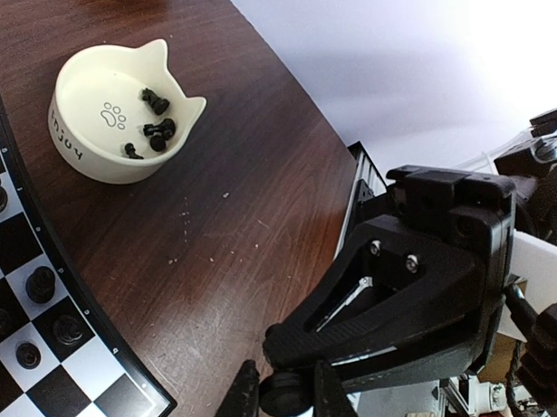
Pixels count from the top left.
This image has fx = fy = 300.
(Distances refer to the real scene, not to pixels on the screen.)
### how far between the spot at pixel <408, 358> and the spot at pixel <218, 130>
0.318 m

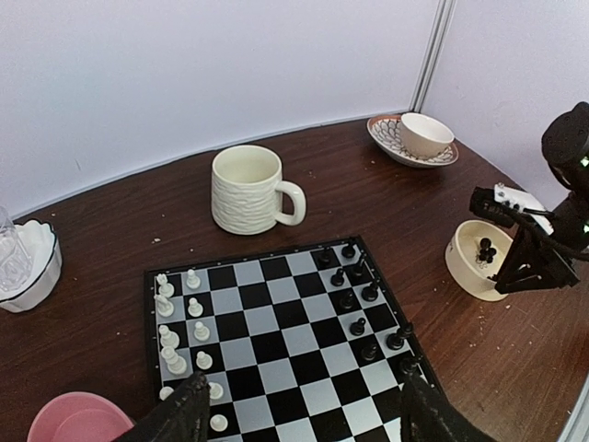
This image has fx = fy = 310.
### how far between the spot at pixel <185, 344> and the spot at pixel <466, 310>
0.346 m

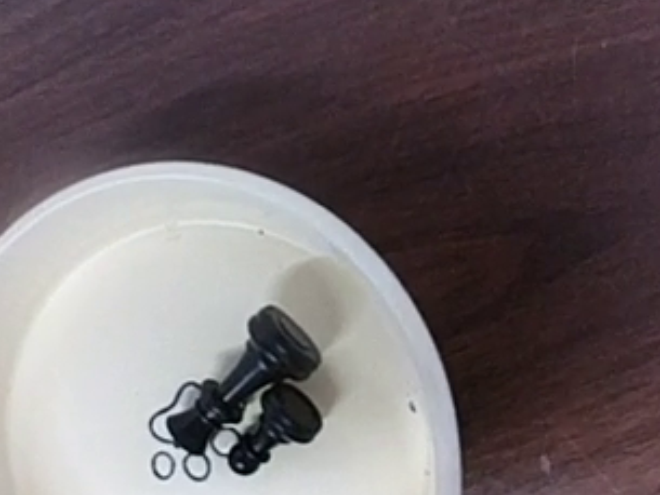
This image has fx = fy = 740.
### how far between the spot at pixel <104, 154> and the spot at pixel <613, 314>
0.144 m

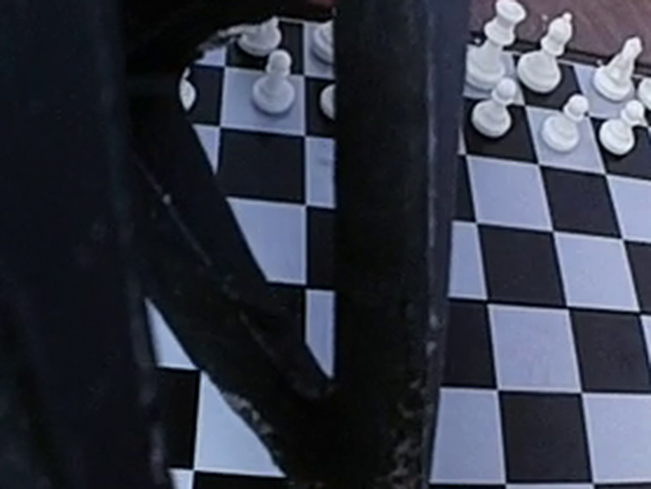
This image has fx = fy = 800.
### how far between the spot at pixel <172, 57> and the spot at pixel <647, 129>
0.290 m

